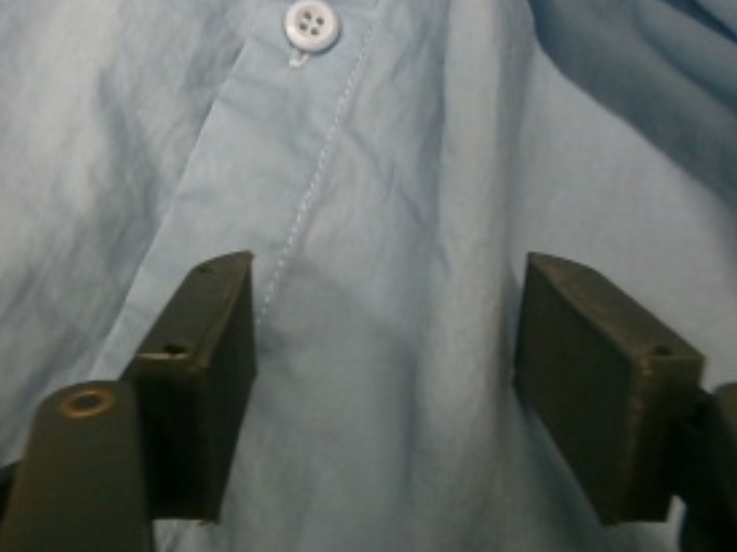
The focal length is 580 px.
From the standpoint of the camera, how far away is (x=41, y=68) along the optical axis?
0.418ft

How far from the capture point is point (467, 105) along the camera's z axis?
0.11m

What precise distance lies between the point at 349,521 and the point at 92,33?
0.12m

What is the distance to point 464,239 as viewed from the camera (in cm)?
10.3

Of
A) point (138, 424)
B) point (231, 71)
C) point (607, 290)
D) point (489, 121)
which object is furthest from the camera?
point (231, 71)

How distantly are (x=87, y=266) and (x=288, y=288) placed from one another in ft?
0.14

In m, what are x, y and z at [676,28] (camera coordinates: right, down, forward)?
(0.071, -0.057, 0.135)

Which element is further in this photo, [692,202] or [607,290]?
[692,202]

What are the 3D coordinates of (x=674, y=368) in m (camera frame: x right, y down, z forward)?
(0.035, 0.011, 0.070)

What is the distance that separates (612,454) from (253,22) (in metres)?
0.12

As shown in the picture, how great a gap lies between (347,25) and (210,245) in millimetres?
60

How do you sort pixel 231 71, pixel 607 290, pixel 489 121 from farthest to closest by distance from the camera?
1. pixel 231 71
2. pixel 489 121
3. pixel 607 290

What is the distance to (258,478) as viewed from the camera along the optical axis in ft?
0.32

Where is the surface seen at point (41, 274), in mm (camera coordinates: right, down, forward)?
(-64, 0, 111)

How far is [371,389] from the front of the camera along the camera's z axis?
0.10 m

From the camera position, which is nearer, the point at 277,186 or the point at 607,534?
the point at 607,534

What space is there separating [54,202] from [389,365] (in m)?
0.08

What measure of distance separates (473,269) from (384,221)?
0.02m

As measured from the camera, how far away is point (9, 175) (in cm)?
11.6

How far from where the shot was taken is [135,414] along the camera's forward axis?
6.3cm

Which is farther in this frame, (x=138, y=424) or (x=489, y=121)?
(x=489, y=121)

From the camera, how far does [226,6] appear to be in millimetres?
138

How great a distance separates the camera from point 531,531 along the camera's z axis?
99 mm
